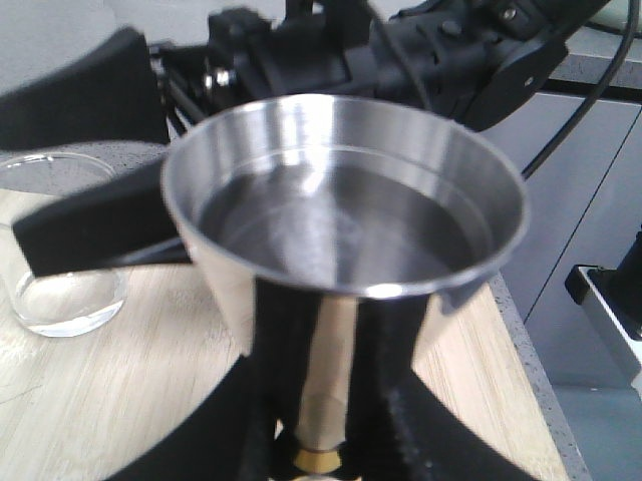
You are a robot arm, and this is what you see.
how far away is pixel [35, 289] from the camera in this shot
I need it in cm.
22.7 cm
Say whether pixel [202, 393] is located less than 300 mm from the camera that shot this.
yes
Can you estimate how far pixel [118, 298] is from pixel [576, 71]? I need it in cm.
73.6 cm
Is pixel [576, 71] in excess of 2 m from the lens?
no
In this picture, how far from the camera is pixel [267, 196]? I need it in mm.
98 mm
